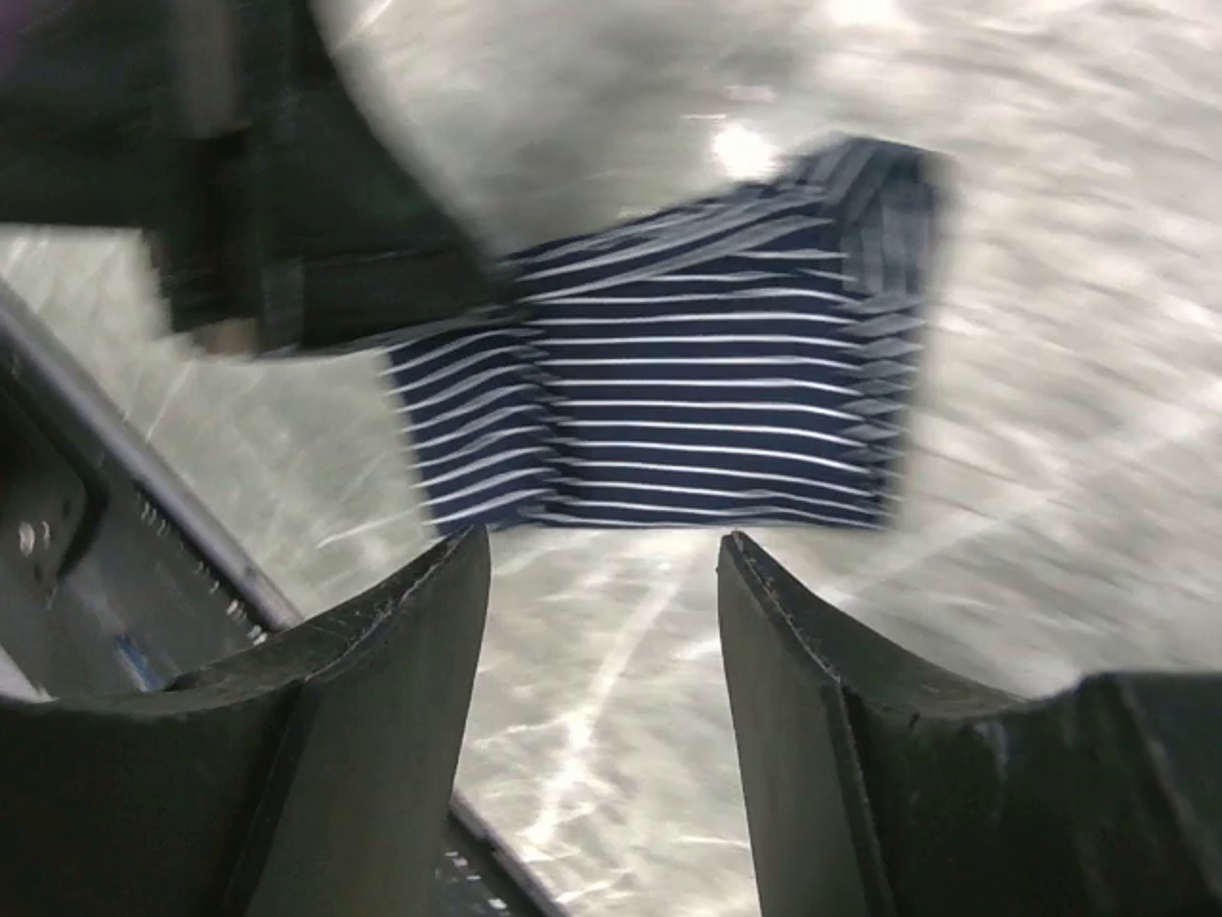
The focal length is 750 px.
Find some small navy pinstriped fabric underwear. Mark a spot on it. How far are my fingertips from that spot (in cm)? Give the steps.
Where the fingertips would meet: pixel (598, 548), depth ≈ 14.9 cm
Small navy pinstriped fabric underwear: pixel (707, 363), depth ≈ 22.9 cm
Ahead = object depth − fingertip depth = 22.9 − 14.9 = 8.0 cm
Right of the fingertips ≈ 3.0 cm
Down from the fingertips ≈ -4.6 cm
Distance = √(ahead² + right² + down²) = √(8.0² + 3.0² + (-4.6)²) = 9.7 cm
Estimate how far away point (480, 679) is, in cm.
27.3
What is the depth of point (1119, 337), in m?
0.190
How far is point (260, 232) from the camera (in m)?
0.164
